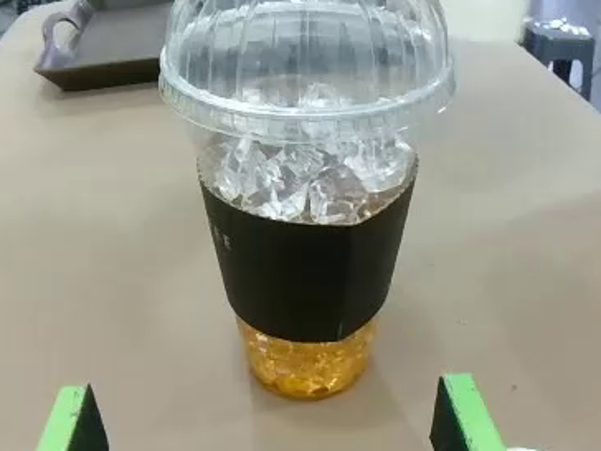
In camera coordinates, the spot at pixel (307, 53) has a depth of 154mm.
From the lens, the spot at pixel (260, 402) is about 251mm away.
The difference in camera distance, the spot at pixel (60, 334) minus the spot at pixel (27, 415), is 41mm.
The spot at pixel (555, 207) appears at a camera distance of 356mm.
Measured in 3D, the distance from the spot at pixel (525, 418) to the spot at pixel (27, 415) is 220mm.
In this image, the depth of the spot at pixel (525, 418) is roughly 236mm.
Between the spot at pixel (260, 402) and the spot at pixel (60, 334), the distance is 111mm.
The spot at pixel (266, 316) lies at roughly 214mm from the camera.
